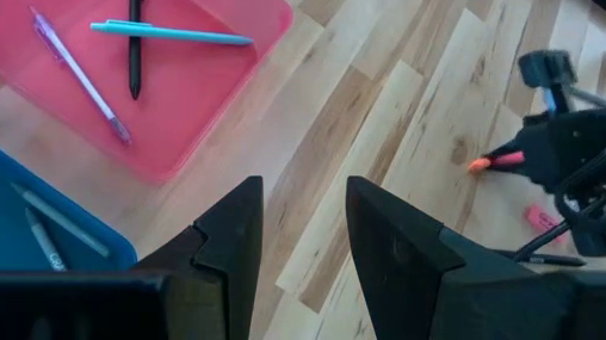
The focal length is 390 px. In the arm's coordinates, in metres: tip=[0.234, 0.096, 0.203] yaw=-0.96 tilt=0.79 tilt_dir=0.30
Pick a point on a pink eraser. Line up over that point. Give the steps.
Pink eraser: pixel (539, 218)
Where the gripper would land: (207, 256)
Offset right in the picture ≈ 0.358 m
Offset up in the picture ≈ 0.045 m
Picture right, in the arm's axes = (cos(yaw), sin(yaw)) = (cos(-0.96), sin(-0.96)) = (0.574, -0.819)
Picture up, in the arm's axes = (-sin(yaw), cos(yaw)) = (0.819, 0.574)
Move = offset right · picture right + offset up · picture up = 0.358 · (0.574, -0.819) + 0.045 · (0.819, 0.574) = (0.242, -0.267) m
Target = tip + move = (0.234, 0.096) + (0.242, -0.267) = (0.476, -0.171) m
Length of the move = √(0.242² + (-0.267)²) = 0.360 m
Lined up before the move (within 0.02 m)? 0.360 ≥ 0.02, so no
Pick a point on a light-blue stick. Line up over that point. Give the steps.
Light-blue stick: pixel (118, 28)
Where the gripper would land: (207, 256)
Offset right in the picture ≈ -0.091 m
Offset up in the picture ≈ 0.182 m
Picture right, in the arm's axes = (cos(yaw), sin(yaw)) = (cos(-0.96), sin(-0.96)) = (0.574, -0.819)
Picture up, in the arm's axes = (-sin(yaw), cos(yaw)) = (0.819, 0.574)
Move = offset right · picture right + offset up · picture up = -0.091 · (0.574, -0.819) + 0.182 · (0.819, 0.574) = (0.097, 0.179) m
Target = tip + move = (0.234, 0.096) + (0.097, 0.179) = (0.331, 0.275) m
Length of the move = √(0.097² + 0.179²) = 0.204 m
Lined up before the move (within 0.02 m)? 0.204 ≥ 0.02, so no
